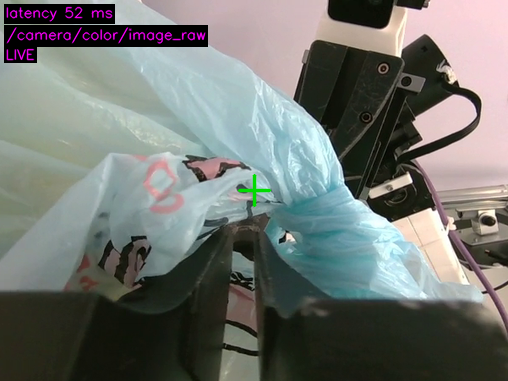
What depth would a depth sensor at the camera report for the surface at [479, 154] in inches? around 27.3 inches
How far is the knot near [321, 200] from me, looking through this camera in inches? around 5.2 inches
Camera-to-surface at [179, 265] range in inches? around 3.9 inches
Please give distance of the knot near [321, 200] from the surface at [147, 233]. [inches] around 2.6 inches
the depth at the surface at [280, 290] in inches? around 3.1 inches
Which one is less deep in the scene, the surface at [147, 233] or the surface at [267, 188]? the surface at [147, 233]
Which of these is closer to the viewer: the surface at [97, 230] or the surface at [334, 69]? the surface at [97, 230]
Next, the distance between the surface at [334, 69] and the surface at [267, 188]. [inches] around 4.4 inches
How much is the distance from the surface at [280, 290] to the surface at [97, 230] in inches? around 2.6 inches
